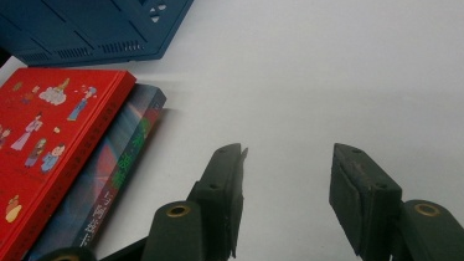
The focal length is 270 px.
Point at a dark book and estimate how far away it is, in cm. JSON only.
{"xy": [117, 178], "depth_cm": 19.7}
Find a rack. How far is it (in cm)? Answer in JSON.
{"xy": [87, 26], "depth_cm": 27.6}
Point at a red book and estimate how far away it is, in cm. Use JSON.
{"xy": [50, 133], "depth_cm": 20.6}
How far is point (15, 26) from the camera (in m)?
0.308
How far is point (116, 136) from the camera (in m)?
0.205
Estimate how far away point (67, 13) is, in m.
0.266
